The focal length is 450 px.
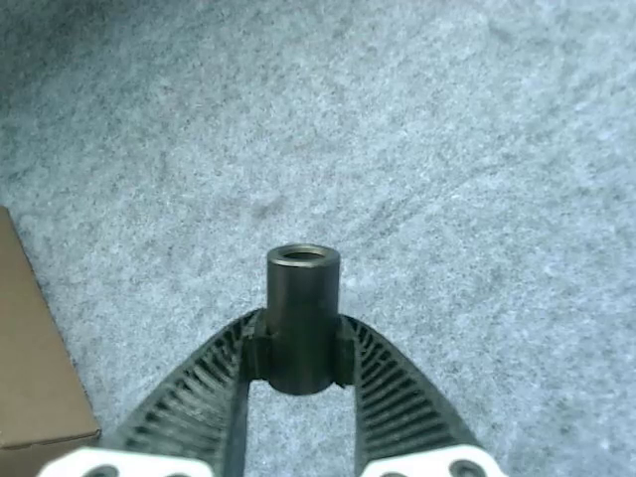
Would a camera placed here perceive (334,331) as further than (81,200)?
No

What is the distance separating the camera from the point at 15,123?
10.84 inches

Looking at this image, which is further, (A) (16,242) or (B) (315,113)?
(A) (16,242)

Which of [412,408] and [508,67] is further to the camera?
[508,67]

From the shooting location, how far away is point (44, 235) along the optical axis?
0.244 meters

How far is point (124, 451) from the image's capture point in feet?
0.251

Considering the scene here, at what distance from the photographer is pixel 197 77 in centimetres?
23.9

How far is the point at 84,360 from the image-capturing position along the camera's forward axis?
0.216m

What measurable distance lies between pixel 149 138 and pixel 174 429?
0.191m

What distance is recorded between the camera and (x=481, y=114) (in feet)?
0.611

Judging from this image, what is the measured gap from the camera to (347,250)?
0.619 feet

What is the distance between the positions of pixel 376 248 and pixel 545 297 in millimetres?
65

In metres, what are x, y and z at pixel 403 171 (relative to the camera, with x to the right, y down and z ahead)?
(0.032, -0.029, 0.190)

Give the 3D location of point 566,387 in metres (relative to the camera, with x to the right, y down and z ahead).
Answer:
(0.081, 0.050, 0.153)

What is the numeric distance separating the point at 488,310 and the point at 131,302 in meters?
0.161

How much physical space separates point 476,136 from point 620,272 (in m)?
0.073

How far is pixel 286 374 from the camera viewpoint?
0.116 metres

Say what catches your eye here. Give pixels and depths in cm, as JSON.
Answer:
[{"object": "dark sleeve", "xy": [301, 288], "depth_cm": 11.0}]
